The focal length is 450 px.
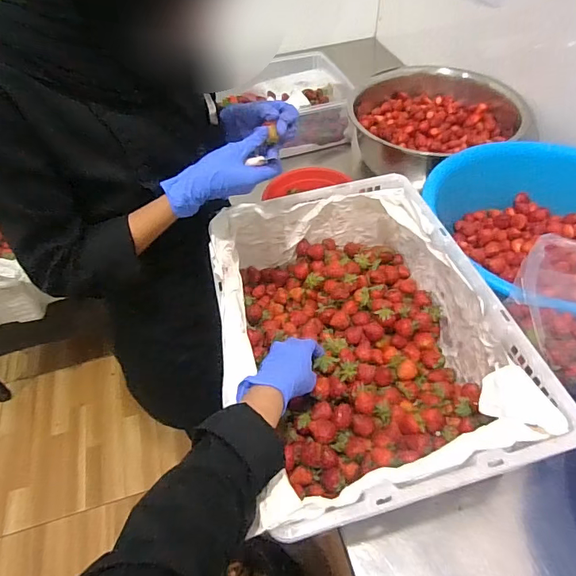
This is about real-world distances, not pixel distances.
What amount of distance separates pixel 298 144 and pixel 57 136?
2.209 ft

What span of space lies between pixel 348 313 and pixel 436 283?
144mm

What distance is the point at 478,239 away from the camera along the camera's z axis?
2.716 ft

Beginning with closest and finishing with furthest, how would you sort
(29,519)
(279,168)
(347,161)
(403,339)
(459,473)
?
(459,473) < (279,168) < (403,339) < (347,161) < (29,519)

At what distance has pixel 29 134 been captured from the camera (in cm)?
47.0

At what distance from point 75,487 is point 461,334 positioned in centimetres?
120.6

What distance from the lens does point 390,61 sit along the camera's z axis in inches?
57.59

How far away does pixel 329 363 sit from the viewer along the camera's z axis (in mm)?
633

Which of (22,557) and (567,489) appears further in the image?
(22,557)

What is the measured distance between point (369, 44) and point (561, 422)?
1423mm

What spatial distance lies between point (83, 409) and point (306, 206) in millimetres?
1121

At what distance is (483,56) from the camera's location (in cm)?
112.3

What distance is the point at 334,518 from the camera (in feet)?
1.477

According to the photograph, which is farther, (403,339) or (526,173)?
(526,173)

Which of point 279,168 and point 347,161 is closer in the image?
point 279,168

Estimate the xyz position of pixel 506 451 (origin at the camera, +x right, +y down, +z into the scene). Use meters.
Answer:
(0.224, 0.166, 0.471)

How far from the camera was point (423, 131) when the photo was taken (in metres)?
0.995

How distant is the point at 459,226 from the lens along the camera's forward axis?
861 mm

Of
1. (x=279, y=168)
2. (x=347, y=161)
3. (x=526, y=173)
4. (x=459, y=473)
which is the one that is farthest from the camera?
(x=347, y=161)

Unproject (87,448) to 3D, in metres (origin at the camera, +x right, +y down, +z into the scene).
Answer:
(-0.608, 0.484, 1.385)

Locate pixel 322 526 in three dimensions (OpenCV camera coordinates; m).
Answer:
(0.034, 0.228, 0.447)

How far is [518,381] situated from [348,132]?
75.2 centimetres

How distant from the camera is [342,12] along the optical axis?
4.814 feet
